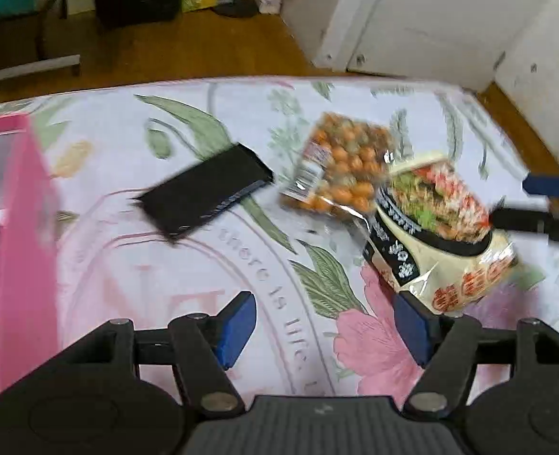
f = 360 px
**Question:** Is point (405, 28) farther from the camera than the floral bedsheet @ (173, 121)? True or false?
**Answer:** true

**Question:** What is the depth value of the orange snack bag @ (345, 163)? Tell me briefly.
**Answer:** Looks like 336 mm.

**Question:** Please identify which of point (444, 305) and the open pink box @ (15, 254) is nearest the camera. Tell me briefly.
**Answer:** The open pink box @ (15, 254), by the look of it.

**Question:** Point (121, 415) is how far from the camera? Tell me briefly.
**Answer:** It's roughly 55 mm from the lens.

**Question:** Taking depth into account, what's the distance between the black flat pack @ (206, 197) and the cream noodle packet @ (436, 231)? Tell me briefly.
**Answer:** About 206 mm apart.

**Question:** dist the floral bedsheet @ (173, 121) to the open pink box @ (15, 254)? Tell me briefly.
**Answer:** approx 241 mm

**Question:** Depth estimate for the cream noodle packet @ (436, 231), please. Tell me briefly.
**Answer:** Estimated at 297 mm.

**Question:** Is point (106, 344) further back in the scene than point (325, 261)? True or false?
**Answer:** false

